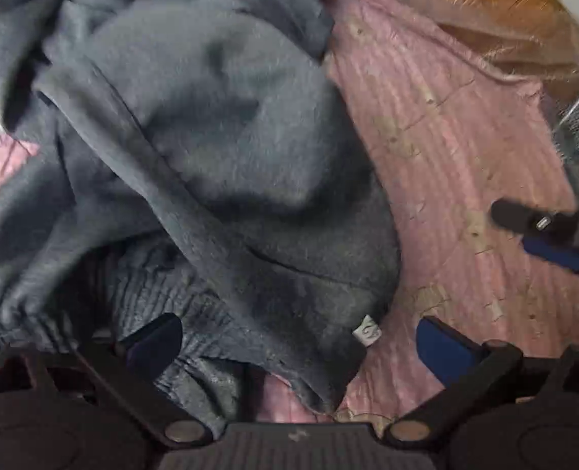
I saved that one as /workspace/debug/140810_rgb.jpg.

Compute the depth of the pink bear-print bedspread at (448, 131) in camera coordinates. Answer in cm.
About 48.8 centimeters from the camera.
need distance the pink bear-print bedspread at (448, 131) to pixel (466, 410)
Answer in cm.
Best guess: 49.9 centimeters.
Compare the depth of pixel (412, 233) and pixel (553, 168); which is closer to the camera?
Pixel (412, 233).
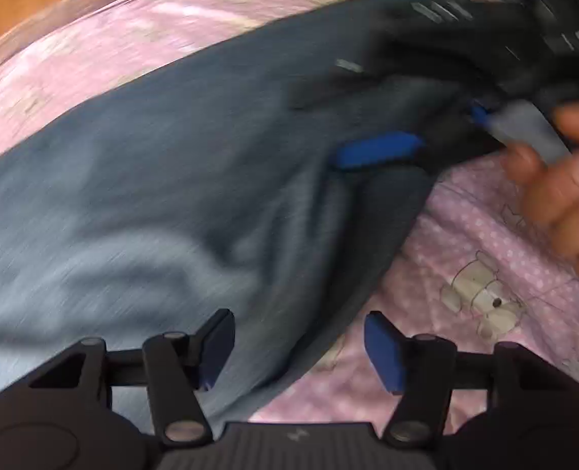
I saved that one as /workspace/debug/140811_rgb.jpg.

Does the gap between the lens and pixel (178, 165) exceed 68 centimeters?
Nope
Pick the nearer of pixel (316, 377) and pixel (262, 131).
Pixel (316, 377), I think.
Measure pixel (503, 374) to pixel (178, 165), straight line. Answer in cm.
About 25.4 centimeters.
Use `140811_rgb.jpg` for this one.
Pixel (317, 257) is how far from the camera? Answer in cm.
The depth is 22.6 centimeters.
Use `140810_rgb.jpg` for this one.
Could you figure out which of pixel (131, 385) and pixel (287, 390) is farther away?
I'd go with pixel (287, 390).
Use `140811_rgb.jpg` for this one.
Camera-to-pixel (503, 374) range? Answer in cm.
Close to 7.3 centimeters.
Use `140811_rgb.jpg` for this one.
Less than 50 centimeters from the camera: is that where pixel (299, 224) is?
Yep
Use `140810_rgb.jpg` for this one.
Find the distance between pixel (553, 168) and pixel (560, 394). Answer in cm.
Around 78.9 centimeters.
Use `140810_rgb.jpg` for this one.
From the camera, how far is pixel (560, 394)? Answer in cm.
About 6.0 centimeters from the camera.
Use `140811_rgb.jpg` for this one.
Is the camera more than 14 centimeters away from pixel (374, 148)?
Yep
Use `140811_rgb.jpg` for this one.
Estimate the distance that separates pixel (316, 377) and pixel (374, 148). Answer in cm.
Straight line: 14.7 centimeters.
